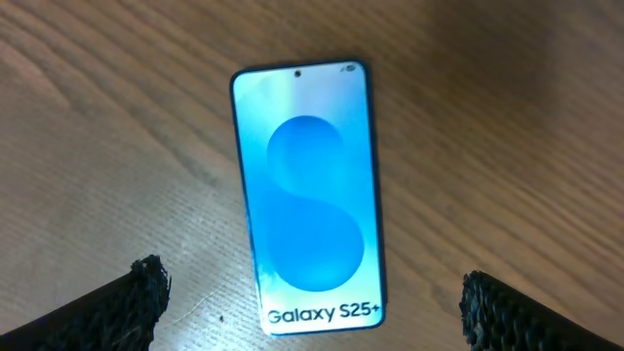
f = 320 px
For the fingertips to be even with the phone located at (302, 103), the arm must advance 98 mm.
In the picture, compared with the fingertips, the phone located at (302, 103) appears higher.
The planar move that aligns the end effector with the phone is 6 mm to the left and 32 mm up.
